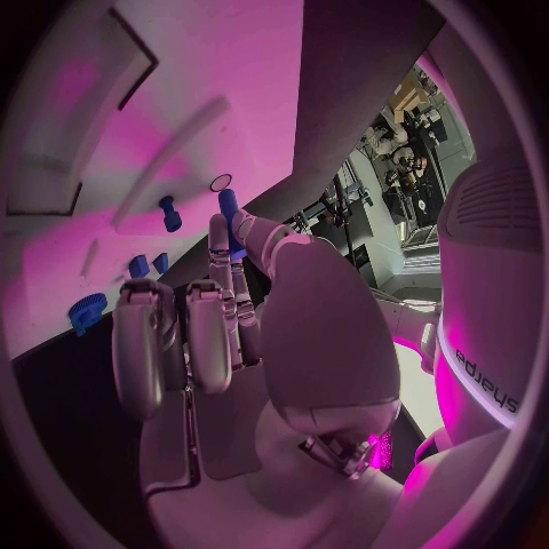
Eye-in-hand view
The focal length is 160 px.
Along the viewing direction, how far away is pixel (294, 201), in cm? No need to be exact. Just the number. 42
which is deeper pixel (235, 146) or pixel (313, 141) pixel (313, 141)
What's the depth of pixel (268, 152) in this frame, in cm? No need to be exact. Just the number. 14
Camera-to-pixel (316, 134) range, in cm? No need to be exact. Just the number. 16
Camera distance of pixel (283, 177), in cm? No need to be exact. Just the number. 21
depth from camera for pixel (190, 237)
In cm, please. No need to be exact. Just the number. 20
Distance between pixel (283, 177) and pixel (268, 152) please
In cm, please. No need to be exact. Just the number. 8
